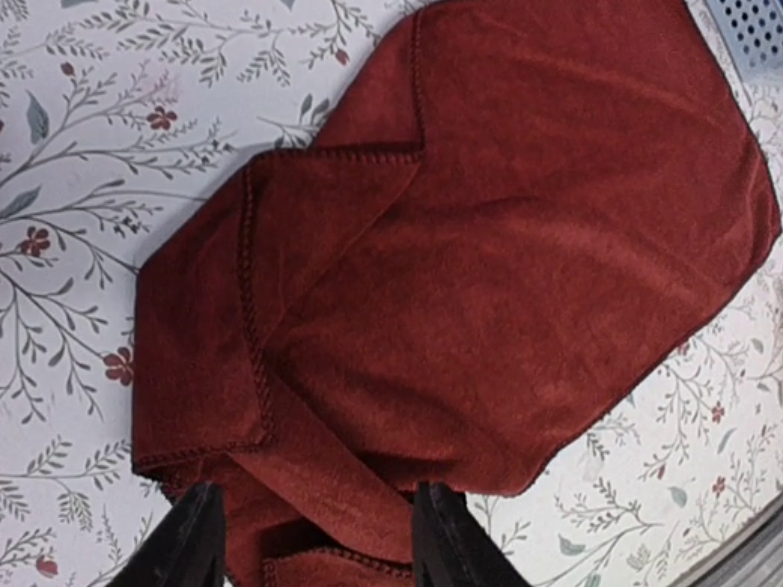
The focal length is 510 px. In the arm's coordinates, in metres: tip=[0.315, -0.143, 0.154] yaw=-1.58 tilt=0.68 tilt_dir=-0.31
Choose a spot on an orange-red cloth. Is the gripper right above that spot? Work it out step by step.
Orange-red cloth: pixel (414, 298)
Spot straight below the gripper: (259, 426)
Error right in the image ≈ 0.084 m
Error up in the image ≈ 0.057 m
Image right, in the arm's axes = (cos(yaw), sin(yaw)) = (cos(-1.58), sin(-1.58)) = (-0.009, -1.000)
Image up, in the arm's axes = (-sin(yaw), cos(yaw)) = (1.000, -0.009)
Move = error right × image right + error up × image up = 0.084 × (-0.009, -1.000) + 0.057 × (1.000, -0.009) = (0.056, -0.085) m
Goal = tip + move = (0.315, -0.143) + (0.056, -0.085) = (0.371, -0.228) m
Length of the move = √(0.056² + (-0.085)²) = 0.102 m
Lined up (within 0.02 m)? 0.102 ≥ 0.02, so no
